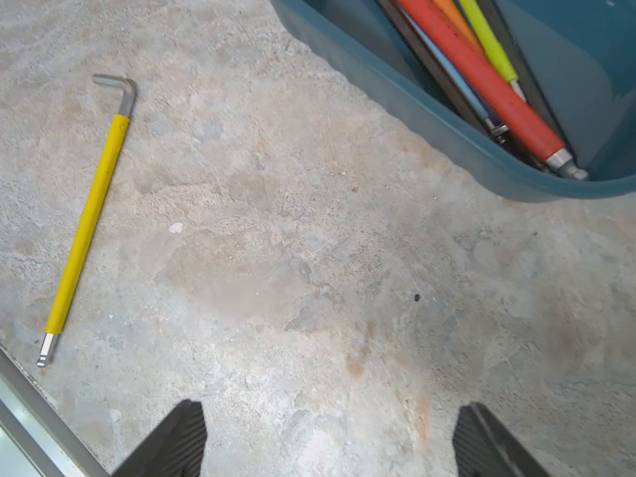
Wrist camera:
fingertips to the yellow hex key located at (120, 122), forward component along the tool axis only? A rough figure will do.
around 19 cm

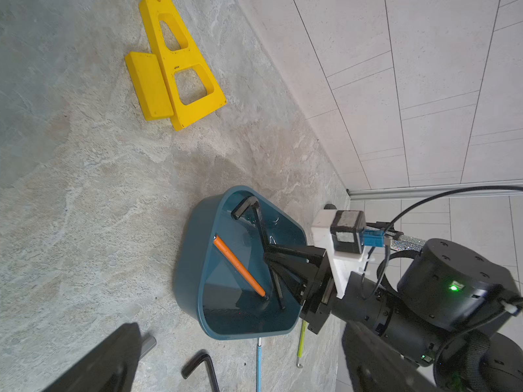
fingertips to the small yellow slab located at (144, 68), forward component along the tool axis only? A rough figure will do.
around 20 cm

